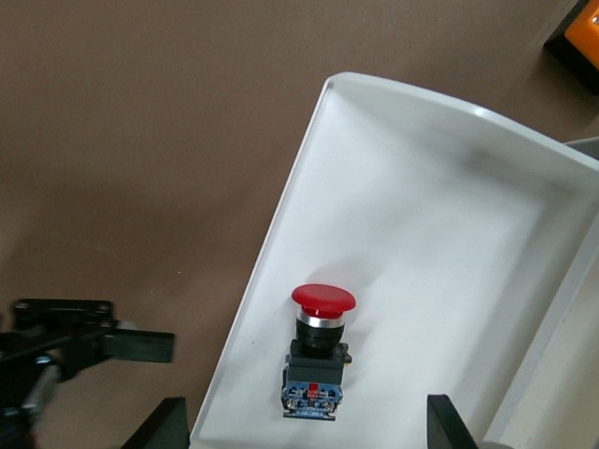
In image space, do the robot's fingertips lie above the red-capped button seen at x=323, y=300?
no

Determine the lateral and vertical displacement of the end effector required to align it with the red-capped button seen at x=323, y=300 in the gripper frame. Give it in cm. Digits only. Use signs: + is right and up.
0.6, 2.4

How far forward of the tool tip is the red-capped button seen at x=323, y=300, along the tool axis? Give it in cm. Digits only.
7.6

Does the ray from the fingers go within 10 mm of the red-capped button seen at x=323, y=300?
no

